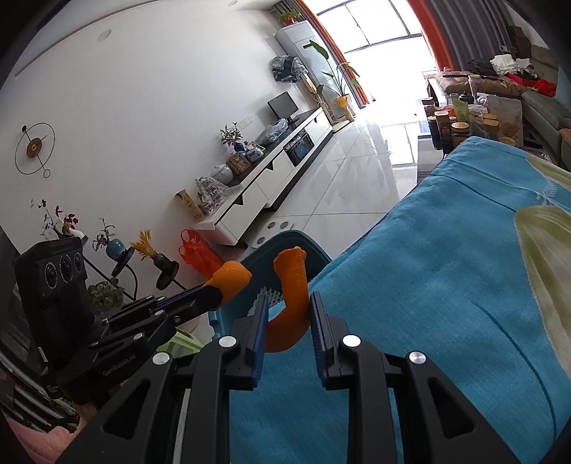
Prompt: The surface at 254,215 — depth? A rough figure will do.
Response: 169 cm

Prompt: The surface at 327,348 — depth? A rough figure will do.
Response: 7 cm

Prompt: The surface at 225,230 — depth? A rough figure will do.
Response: 153 cm

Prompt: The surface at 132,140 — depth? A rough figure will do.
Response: 121 cm

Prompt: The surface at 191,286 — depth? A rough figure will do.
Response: 163 cm

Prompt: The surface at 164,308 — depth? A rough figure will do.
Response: 14 cm

